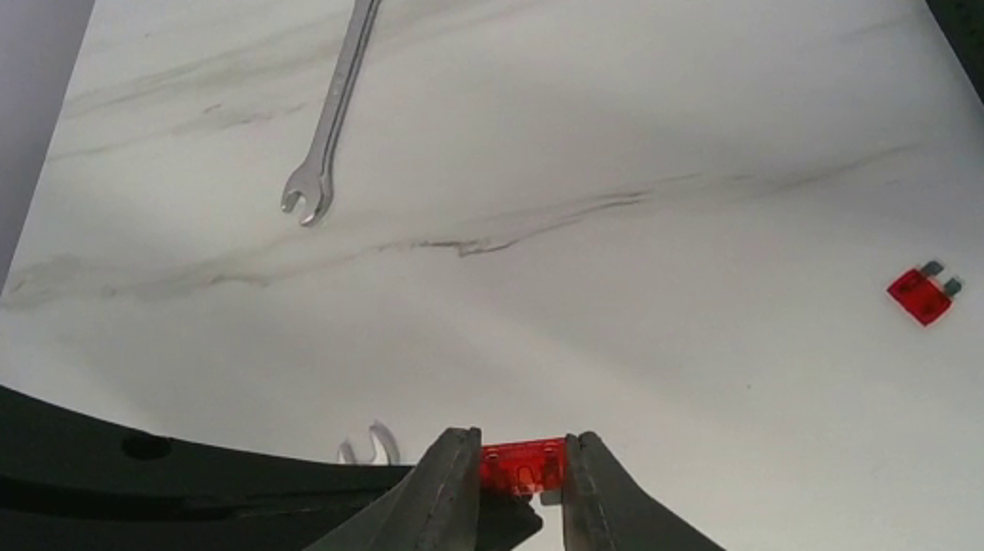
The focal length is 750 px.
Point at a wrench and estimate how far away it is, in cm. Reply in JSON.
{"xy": [342, 78], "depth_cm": 40.4}
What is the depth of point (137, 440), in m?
0.157
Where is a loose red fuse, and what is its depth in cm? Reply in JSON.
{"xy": [922, 294], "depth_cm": 26.1}
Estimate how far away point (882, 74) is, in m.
0.273
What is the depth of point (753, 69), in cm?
29.6
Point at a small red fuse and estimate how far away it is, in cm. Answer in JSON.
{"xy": [526, 462], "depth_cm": 14.6}
